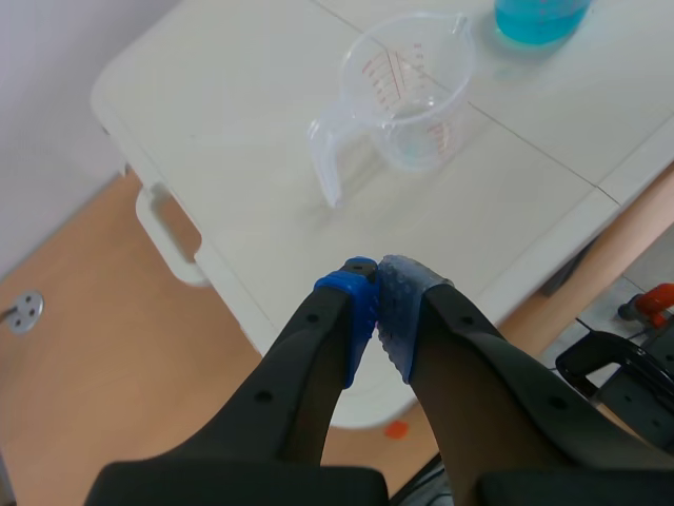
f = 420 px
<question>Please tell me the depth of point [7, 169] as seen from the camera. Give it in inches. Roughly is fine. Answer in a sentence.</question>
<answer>The camera sees point [7, 169] at a depth of 25 inches.</answer>
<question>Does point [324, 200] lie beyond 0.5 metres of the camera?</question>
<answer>No.</answer>
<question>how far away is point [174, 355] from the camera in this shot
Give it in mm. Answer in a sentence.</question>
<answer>From the viewpoint of this photo, point [174, 355] is 607 millimetres away.</answer>
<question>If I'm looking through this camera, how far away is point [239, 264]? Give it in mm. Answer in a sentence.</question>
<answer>The distance from the camera to point [239, 264] is 359 millimetres.</answer>
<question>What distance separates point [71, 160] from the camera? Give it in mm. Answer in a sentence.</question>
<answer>The camera is separated from point [71, 160] by 701 millimetres.</answer>
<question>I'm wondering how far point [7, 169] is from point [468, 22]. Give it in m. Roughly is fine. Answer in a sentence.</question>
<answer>Going straight from point [468, 22] to point [7, 169] covers 0.70 metres.</answer>
